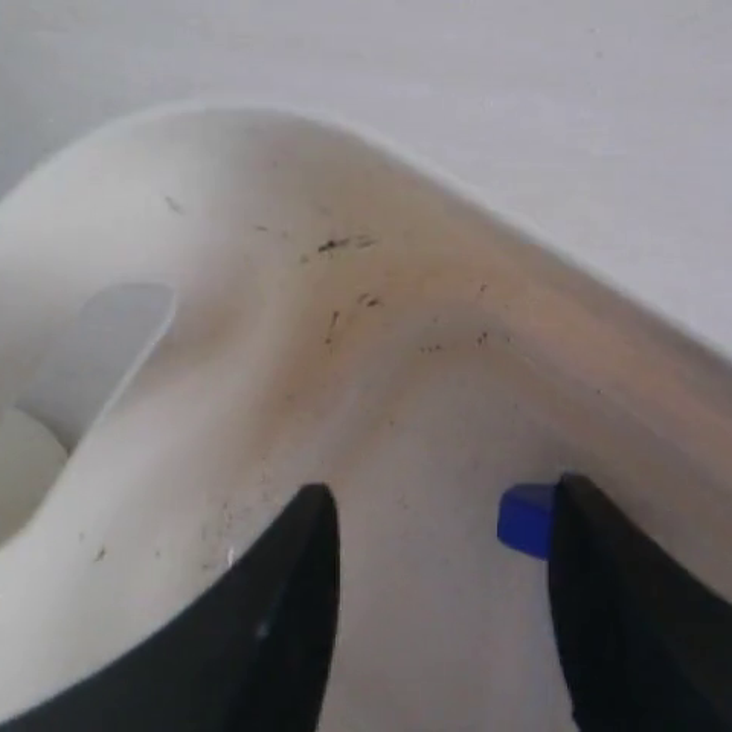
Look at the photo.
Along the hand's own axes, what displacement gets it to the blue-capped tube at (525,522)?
0.025 m right, 0.060 m down, 0.094 m forward
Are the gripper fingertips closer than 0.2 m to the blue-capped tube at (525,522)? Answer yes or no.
yes
